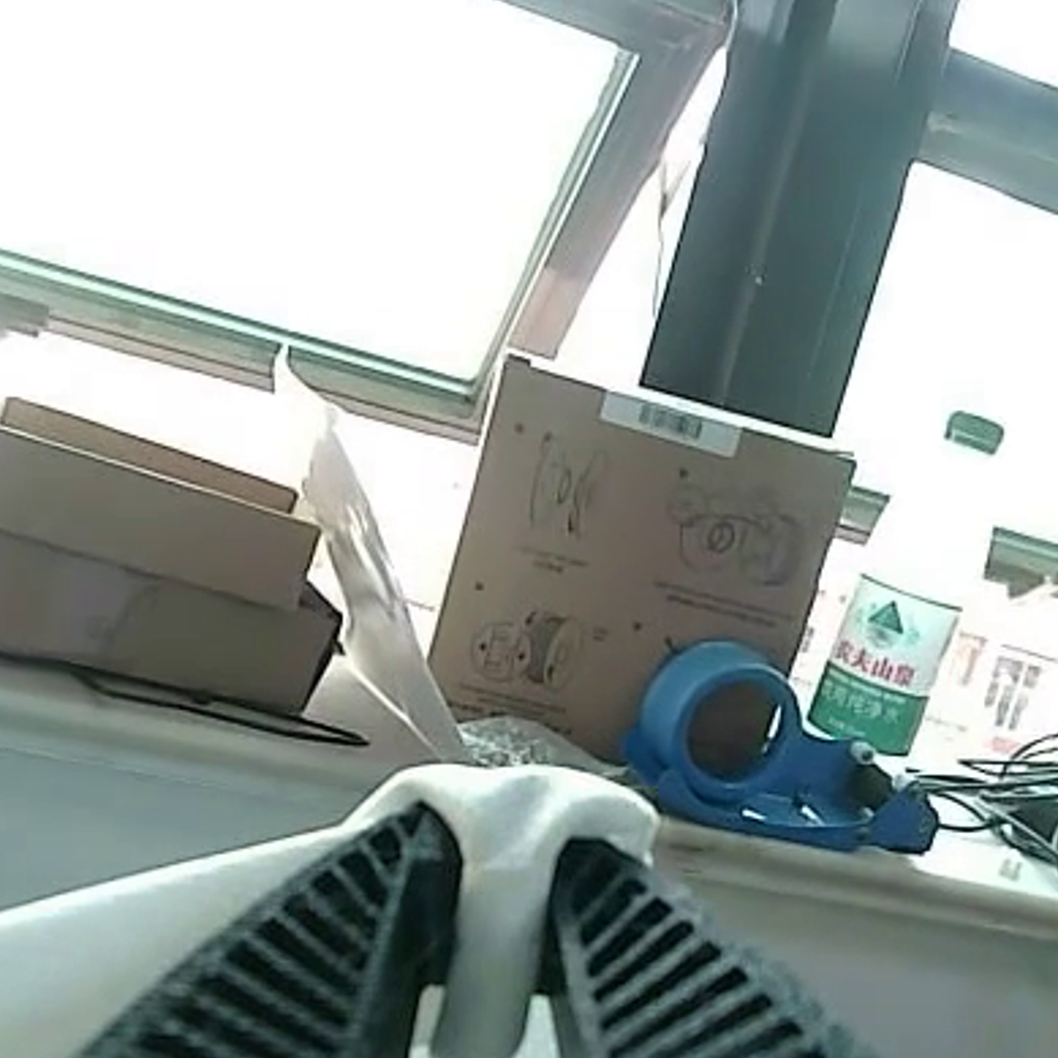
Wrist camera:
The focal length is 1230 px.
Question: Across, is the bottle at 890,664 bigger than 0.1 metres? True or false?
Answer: false

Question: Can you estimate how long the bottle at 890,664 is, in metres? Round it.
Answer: I'd guess 0.18 metres.

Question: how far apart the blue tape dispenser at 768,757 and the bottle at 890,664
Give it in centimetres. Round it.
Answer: 9 centimetres

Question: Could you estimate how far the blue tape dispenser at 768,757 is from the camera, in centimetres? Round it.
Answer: Its depth is about 61 centimetres.

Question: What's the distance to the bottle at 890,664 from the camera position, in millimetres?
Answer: About 642 millimetres from the camera.

